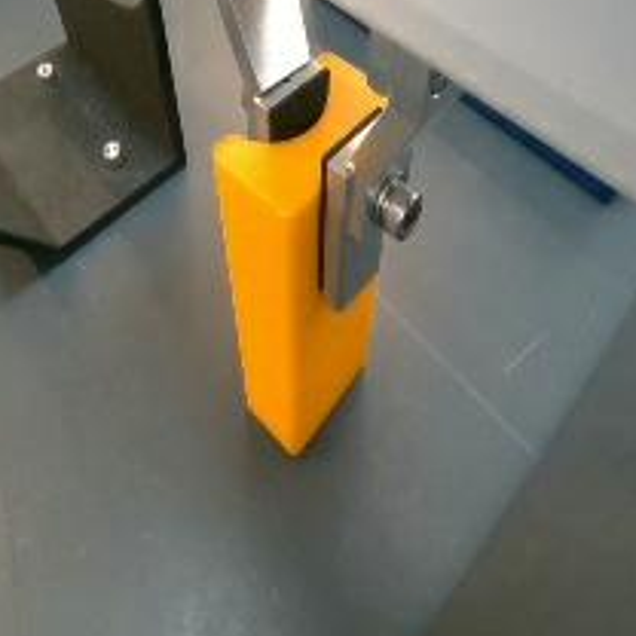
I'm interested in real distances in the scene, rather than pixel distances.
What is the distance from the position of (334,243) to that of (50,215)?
176mm

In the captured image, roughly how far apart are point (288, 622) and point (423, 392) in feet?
0.301

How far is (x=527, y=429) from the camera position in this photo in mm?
206

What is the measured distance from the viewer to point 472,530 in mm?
185

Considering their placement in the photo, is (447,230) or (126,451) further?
(447,230)

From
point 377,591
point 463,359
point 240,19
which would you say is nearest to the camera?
point 240,19

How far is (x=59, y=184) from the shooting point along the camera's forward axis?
247 mm

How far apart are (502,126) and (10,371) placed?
0.282 m

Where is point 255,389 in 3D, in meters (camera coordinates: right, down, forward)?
(-0.025, 0.022, 0.190)

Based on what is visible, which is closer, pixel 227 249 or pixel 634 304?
pixel 227 249

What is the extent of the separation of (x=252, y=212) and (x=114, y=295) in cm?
12.6

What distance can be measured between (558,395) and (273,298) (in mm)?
141

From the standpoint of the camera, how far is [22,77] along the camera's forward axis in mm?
285

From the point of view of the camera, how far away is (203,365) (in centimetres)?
21.2

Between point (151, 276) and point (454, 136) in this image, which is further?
point (454, 136)

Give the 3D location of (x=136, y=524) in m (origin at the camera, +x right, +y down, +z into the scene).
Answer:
(-0.070, 0.060, 0.179)

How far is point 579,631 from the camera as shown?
13.4cm

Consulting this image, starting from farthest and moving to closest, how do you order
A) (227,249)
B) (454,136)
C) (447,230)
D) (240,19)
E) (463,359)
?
(454,136) → (447,230) → (463,359) → (227,249) → (240,19)

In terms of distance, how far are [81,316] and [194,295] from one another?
0.175 ft

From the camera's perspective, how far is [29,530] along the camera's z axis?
6.90 inches

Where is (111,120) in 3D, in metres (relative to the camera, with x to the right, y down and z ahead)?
(-0.119, -0.085, 0.272)

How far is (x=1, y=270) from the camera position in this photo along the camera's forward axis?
23.0 centimetres

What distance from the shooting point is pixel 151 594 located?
168mm
